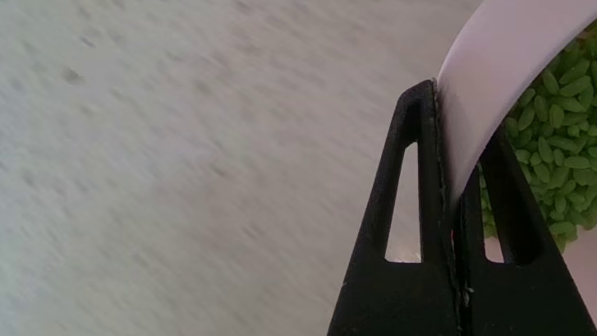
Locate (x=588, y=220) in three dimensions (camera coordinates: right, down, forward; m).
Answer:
(0.094, 0.018, 0.163)

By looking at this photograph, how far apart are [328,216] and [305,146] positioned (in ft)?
0.097

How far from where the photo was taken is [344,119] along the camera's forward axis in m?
0.161

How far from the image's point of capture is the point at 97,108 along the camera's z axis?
15.3 cm

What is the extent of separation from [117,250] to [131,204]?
20 mm

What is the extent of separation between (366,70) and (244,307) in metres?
0.102

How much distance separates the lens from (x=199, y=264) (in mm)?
190

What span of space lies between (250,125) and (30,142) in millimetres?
58

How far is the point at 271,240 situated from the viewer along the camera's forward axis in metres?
0.186

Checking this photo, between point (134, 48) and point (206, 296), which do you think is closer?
point (134, 48)

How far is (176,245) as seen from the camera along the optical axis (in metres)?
0.184

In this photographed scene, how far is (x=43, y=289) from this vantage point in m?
0.190

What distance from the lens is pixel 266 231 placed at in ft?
0.603

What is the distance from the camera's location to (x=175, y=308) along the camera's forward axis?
0.660 feet

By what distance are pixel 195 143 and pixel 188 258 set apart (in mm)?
46

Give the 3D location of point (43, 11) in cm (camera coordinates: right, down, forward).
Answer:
(-6.0, -3.8, 13.6)

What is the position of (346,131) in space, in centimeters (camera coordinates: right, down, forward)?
(1.5, -1.1, 16.4)

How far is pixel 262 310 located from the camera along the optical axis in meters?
0.207

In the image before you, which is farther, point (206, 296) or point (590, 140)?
point (206, 296)
